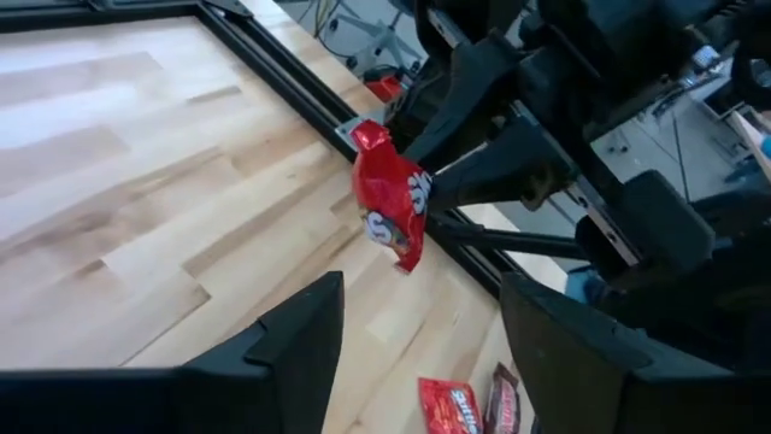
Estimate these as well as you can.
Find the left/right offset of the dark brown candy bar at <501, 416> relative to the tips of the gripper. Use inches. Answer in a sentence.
Measured left/right from the fingertips, the dark brown candy bar at <501, 416> sits 4 in right.
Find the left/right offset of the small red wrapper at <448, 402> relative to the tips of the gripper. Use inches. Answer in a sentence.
Measured left/right from the fingertips, the small red wrapper at <448, 402> sits 2 in right.
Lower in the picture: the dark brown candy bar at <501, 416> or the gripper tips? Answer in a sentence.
The dark brown candy bar at <501, 416> is lower in the picture.
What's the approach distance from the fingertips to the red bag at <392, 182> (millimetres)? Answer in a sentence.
Counting only the direction the gripper points, the red bag at <392, 182> is ahead of the jaw tips by 55 mm.
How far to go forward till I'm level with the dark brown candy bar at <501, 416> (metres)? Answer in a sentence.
Only counting the approach direction, the dark brown candy bar at <501, 416> is forward of the fingertip plane by 0.23 m.
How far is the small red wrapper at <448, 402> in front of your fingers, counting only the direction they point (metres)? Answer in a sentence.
In the pointing direction, the distance still to close between the jaws and the small red wrapper at <448, 402> is 0.23 m.
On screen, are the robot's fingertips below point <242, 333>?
No.
